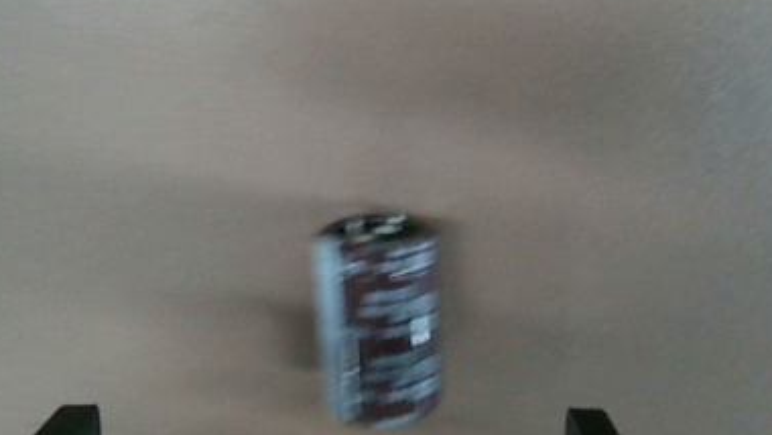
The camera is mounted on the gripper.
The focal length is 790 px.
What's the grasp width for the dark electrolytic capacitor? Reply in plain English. The span of the dark electrolytic capacitor from edge to edge is 2.9 cm.
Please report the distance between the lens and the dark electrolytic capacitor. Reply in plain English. From the viewpoint of this photo, the dark electrolytic capacitor is 18.4 cm away.
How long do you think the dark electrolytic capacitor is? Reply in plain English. At full length, the dark electrolytic capacitor measures close to 5.2 cm.
